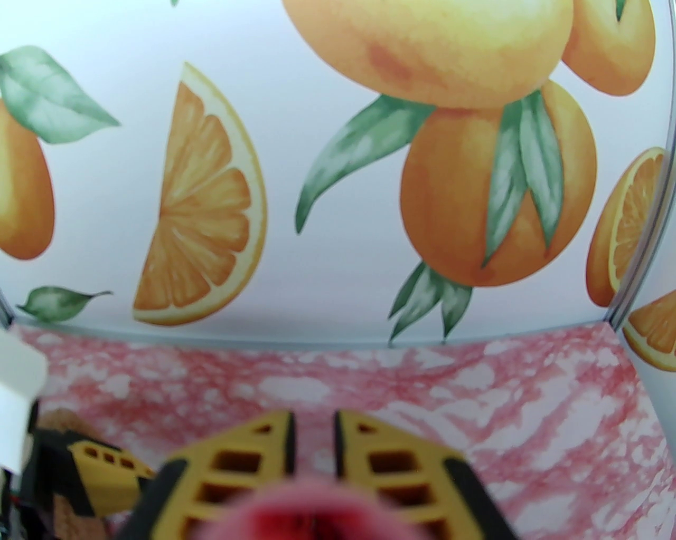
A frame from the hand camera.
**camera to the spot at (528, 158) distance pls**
Around 32.2 centimeters.

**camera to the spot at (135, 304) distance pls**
Around 46.0 centimeters.

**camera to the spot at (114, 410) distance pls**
Around 35.8 centimeters.

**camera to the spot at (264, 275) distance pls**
Around 42.1 centimeters.

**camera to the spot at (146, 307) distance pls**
Around 46.3 centimeters.

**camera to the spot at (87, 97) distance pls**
Around 29.7 centimeters.

